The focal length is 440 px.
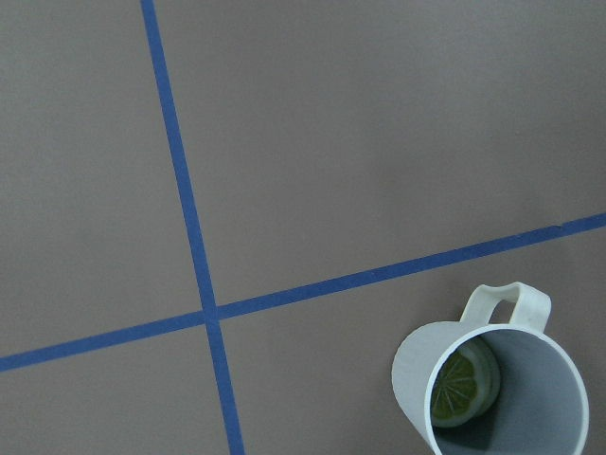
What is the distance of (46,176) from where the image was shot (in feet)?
1.080

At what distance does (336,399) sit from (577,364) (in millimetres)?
177

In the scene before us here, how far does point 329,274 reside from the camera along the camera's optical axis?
323mm

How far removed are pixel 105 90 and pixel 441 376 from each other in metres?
0.323

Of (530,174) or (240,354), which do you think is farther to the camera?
(530,174)

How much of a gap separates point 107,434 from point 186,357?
7.3cm

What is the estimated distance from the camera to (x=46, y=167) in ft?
1.084

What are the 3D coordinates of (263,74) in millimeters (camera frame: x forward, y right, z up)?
(345, -31, 122)

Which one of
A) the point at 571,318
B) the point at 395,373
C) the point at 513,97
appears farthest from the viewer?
the point at 513,97

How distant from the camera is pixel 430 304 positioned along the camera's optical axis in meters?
0.321

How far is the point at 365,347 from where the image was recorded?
1.035ft

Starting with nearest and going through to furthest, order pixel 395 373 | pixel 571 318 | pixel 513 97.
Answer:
pixel 395 373 → pixel 571 318 → pixel 513 97

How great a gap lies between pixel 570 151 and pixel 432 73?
122 mm

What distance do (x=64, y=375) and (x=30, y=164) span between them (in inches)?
6.21

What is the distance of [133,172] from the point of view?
33.1 centimetres

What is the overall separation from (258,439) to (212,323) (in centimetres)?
8.5

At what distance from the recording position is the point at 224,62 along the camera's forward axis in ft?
1.135

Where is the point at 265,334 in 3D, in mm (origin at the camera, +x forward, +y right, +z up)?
(316, -27, -74)

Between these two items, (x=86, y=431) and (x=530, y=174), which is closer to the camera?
(x=86, y=431)

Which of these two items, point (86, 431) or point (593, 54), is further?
point (593, 54)

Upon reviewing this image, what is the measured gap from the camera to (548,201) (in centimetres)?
33.4

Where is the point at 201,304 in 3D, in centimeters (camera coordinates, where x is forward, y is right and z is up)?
(31.8, -7.4, -5.4)

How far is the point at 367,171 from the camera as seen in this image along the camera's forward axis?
0.335 m
